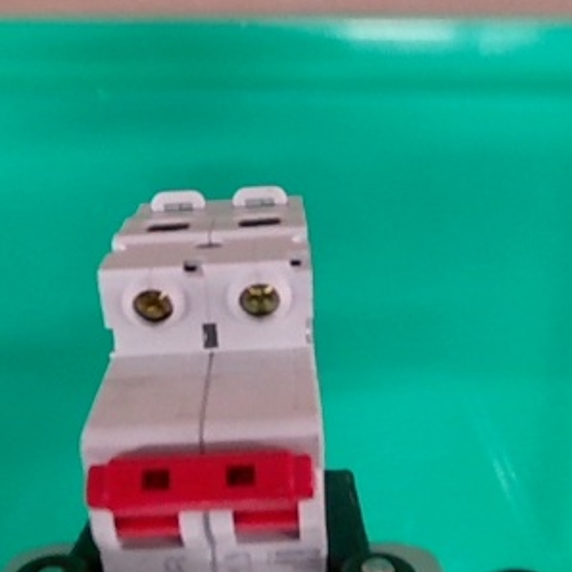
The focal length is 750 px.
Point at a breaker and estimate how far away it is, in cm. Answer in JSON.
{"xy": [210, 407], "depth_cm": 11.5}
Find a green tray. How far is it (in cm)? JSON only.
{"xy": [565, 273], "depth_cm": 24.8}
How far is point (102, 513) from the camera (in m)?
0.111
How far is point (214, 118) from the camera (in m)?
0.228
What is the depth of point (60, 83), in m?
0.223
